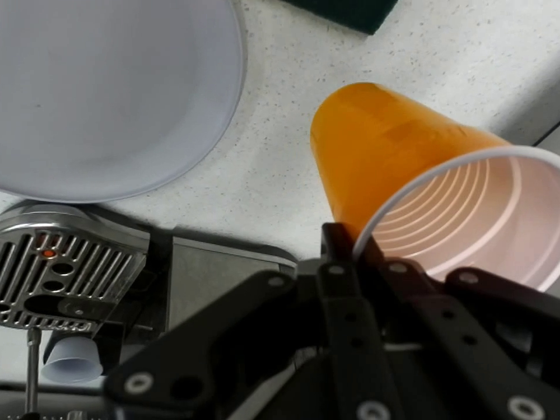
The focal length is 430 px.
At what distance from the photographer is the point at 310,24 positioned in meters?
0.329

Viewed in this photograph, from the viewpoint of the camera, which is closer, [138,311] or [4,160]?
[4,160]

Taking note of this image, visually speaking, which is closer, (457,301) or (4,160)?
(457,301)

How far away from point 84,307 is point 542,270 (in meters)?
0.415

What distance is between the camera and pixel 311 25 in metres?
0.330

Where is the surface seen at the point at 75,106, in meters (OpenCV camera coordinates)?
(-0.163, -0.083, 0.337)

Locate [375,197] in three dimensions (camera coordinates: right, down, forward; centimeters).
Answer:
(3.3, -0.4, 14.8)

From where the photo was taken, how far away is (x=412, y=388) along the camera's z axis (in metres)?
0.085

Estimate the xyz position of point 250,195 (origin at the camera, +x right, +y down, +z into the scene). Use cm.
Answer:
(-3.2, -1.6, 45.7)

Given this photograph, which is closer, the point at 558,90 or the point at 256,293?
the point at 256,293

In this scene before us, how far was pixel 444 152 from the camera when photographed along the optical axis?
14.1 cm

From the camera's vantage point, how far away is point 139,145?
37.6cm

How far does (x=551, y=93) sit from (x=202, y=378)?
0.466 metres

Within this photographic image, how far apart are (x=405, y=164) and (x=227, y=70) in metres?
0.229

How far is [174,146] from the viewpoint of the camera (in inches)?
15.04

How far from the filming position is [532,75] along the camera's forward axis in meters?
0.409

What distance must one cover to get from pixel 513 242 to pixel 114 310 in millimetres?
396

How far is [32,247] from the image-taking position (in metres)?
0.366

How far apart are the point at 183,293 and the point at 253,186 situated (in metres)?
0.130

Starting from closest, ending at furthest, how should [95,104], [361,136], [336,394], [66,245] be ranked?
[336,394] → [361,136] → [95,104] → [66,245]

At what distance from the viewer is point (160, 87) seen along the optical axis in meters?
0.341

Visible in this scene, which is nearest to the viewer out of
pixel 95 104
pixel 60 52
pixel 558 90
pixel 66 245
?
pixel 60 52

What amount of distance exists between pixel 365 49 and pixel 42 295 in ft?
1.256
